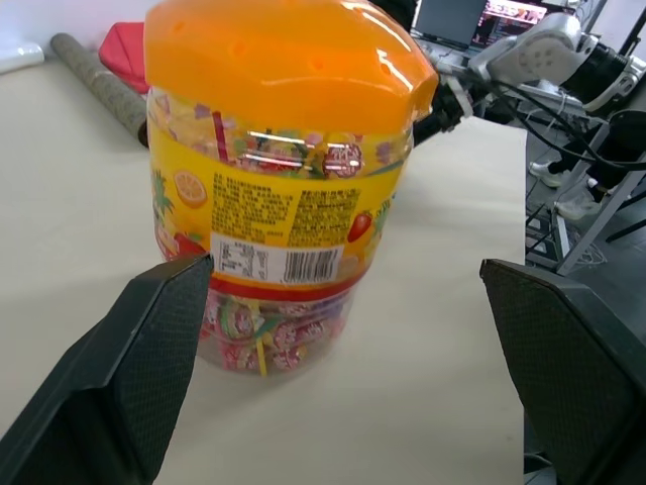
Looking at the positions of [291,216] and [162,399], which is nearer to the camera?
[162,399]

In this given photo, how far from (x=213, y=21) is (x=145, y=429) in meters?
0.130

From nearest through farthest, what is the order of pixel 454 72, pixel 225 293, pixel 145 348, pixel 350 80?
pixel 145 348
pixel 350 80
pixel 225 293
pixel 454 72

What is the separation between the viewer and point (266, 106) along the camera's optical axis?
0.134 metres

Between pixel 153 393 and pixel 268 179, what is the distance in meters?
0.096

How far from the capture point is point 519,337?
0.278ft

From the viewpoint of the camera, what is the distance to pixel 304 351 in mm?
236

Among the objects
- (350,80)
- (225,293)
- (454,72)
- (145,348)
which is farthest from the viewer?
(454,72)

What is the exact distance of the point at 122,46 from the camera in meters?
0.646

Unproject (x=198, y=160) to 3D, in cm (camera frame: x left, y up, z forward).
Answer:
(4.6, 3.1, 15.2)

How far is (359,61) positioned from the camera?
0.445 feet

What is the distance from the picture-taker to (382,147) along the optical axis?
15.7 centimetres

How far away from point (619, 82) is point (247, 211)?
0.425 meters

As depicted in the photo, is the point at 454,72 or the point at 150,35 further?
the point at 454,72

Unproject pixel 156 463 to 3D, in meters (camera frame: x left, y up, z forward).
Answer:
(0.028, -0.038, 0.068)

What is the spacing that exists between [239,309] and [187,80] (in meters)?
0.108

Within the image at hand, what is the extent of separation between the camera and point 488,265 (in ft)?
0.342

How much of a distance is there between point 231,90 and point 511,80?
0.388 meters

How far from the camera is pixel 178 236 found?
7.16 inches

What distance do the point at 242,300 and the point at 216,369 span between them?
93mm

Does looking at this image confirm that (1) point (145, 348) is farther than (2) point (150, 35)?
No

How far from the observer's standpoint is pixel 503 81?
0.425 meters

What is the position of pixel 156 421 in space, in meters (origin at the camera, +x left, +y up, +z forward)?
(0.028, -0.031, 0.068)
